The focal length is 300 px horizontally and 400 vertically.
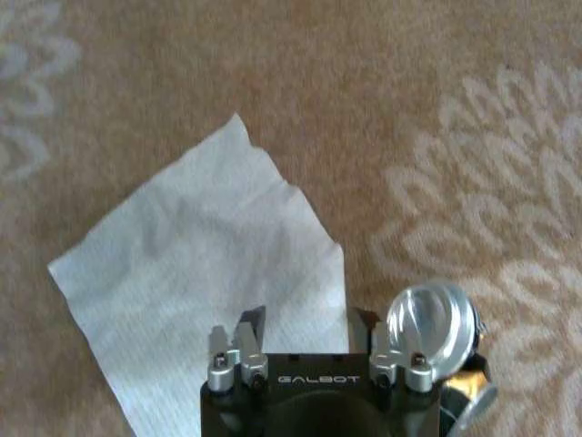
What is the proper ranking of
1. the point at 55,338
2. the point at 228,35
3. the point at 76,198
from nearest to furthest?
the point at 55,338, the point at 76,198, the point at 228,35

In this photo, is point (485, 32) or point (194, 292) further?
point (485, 32)

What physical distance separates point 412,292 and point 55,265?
278 mm

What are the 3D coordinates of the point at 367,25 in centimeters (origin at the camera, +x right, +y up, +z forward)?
(8.2, 16.4, 32.6)

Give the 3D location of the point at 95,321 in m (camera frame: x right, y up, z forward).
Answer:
(-0.149, -0.056, 0.219)

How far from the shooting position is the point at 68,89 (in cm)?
28.3

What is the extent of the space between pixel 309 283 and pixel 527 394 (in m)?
0.175

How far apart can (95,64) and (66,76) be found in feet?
0.091

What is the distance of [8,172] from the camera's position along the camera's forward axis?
25.5cm

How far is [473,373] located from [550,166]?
20.8 centimetres

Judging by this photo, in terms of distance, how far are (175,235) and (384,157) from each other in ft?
0.635

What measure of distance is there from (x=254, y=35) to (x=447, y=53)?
0.690 ft

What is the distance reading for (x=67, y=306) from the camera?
0.222m

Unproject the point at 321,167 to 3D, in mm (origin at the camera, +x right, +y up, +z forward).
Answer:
(25, 38, 269)

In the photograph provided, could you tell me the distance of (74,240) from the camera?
238 millimetres

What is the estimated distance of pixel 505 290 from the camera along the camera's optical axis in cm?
24.6

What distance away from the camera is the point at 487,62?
1.048 feet

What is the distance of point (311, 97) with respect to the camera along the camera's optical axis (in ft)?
0.959

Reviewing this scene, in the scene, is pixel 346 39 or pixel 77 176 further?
pixel 346 39

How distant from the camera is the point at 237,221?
0.831 ft

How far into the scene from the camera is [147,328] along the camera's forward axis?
22.2cm

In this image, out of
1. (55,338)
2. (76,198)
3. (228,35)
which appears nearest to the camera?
(55,338)

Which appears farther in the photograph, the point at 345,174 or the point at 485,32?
the point at 485,32
